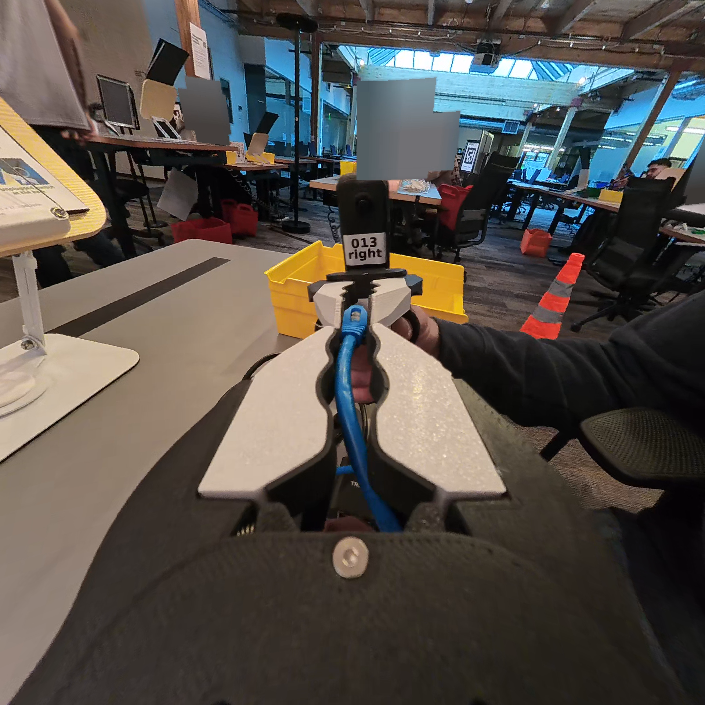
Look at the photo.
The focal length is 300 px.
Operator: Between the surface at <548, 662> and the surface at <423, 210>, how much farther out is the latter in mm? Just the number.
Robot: 1635
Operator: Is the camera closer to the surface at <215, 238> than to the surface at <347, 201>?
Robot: no
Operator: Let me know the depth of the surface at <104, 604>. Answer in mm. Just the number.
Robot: 47
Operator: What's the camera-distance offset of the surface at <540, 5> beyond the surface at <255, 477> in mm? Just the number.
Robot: 4598
